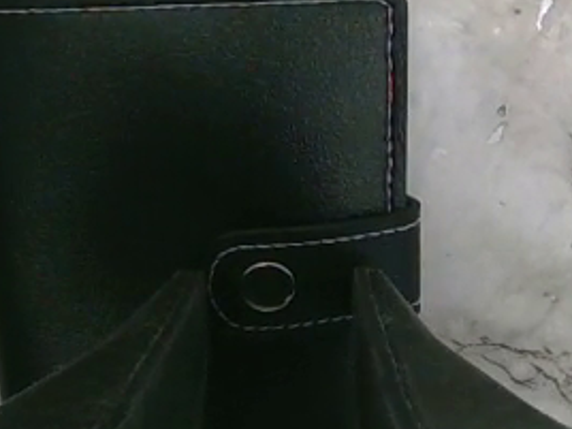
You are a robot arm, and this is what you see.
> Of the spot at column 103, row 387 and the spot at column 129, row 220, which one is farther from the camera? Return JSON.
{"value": "spot at column 129, row 220"}
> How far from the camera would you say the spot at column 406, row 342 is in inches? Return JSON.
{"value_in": 4.2}
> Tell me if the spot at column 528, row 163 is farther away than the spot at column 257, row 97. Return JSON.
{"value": true}
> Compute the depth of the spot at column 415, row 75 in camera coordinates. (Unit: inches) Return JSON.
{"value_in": 6.4}
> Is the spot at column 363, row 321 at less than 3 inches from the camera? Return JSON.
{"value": false}
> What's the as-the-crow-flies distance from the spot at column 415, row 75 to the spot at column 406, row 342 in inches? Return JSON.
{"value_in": 2.8}
